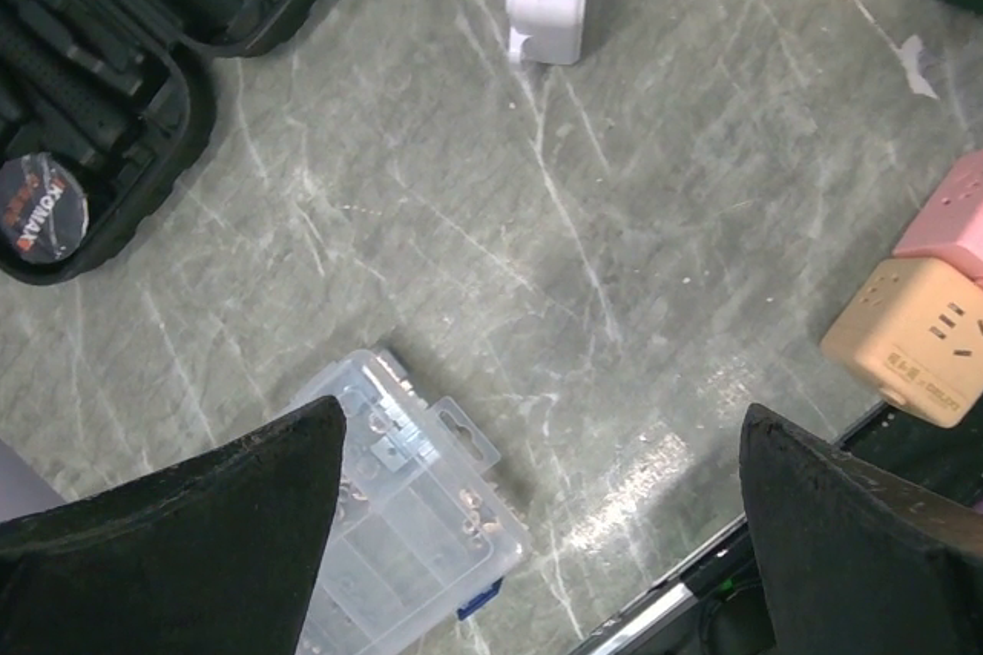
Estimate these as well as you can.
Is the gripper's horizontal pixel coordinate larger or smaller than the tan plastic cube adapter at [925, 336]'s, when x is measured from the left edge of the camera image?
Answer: Smaller.
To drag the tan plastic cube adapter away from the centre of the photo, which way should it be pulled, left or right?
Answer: Right.
